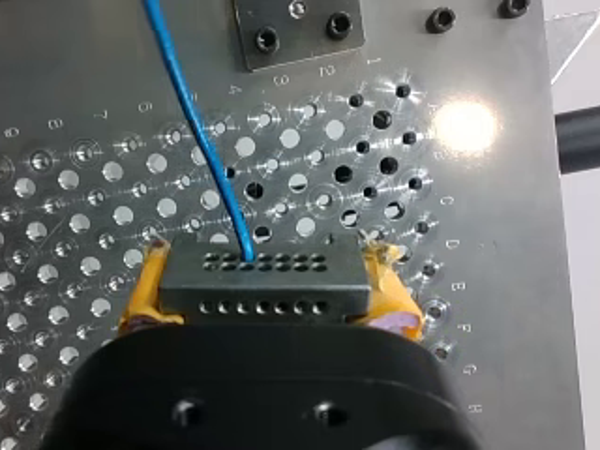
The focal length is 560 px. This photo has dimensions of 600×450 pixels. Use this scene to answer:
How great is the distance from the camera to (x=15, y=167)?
244 mm

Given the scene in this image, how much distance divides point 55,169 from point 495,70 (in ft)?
0.643

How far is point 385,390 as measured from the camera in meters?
0.075

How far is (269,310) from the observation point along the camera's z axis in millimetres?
113

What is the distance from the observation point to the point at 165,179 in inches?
9.74

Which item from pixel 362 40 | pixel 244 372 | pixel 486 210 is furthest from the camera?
pixel 486 210

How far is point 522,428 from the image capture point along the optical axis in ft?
0.901

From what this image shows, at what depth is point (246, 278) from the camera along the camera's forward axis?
112 mm

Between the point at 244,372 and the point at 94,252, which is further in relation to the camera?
the point at 94,252

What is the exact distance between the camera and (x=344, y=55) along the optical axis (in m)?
0.242

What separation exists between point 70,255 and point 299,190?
0.357 feet

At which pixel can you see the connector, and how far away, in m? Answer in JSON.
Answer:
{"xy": [261, 269], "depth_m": 0.116}

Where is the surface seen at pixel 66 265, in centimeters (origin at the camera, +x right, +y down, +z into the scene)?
(-10.7, 1.9, 25.2)

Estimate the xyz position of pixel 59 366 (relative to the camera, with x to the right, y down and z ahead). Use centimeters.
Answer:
(-11.4, 6.7, 26.0)

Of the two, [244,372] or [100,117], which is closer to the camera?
[244,372]

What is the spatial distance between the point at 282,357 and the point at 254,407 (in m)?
0.010

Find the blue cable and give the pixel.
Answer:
[195,113]

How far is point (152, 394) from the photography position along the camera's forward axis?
2.87 inches

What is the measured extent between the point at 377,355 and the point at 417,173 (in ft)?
0.591
